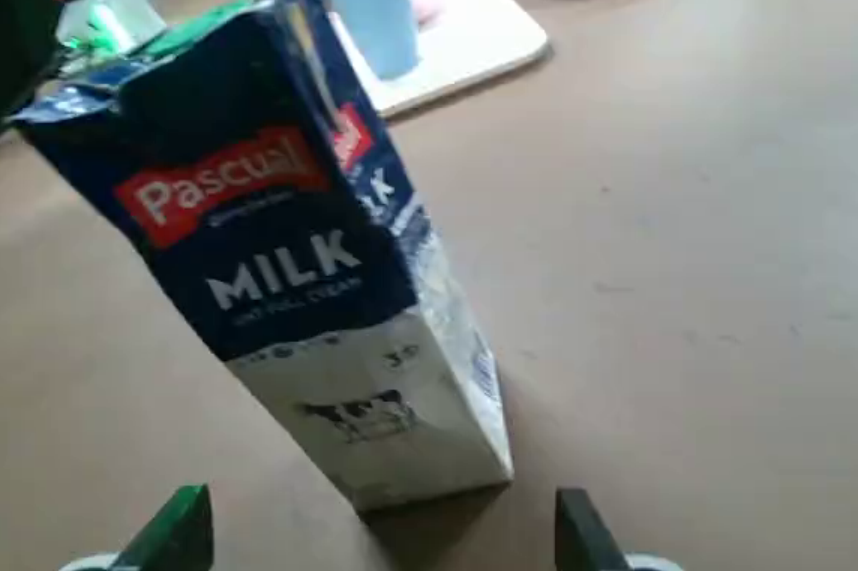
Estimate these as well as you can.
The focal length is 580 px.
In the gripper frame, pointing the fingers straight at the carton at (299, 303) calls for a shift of 2.7 cm to the left and 4.8 cm up.
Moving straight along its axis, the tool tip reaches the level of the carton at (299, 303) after 2.2 cm.
